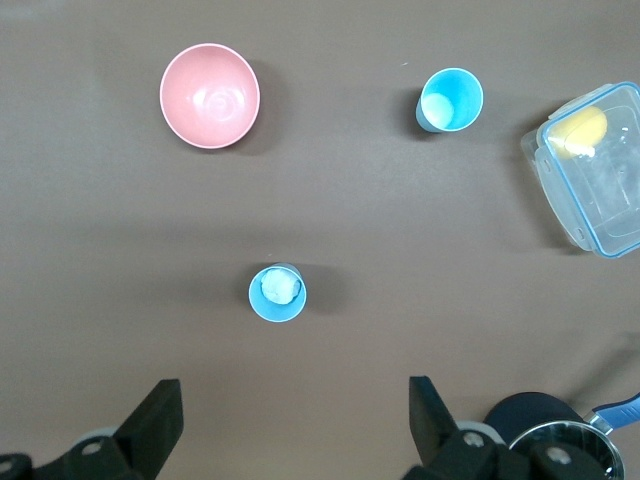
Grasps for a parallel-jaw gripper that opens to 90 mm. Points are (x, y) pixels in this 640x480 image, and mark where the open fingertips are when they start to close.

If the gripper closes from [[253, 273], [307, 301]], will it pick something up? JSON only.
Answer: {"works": true}

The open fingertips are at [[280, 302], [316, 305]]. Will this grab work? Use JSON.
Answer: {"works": false, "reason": "slips"}

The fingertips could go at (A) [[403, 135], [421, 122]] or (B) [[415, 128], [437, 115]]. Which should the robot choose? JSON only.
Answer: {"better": "B", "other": "finger_hits_object"}

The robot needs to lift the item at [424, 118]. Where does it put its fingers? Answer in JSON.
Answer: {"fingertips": [[415, 123], [433, 112]]}

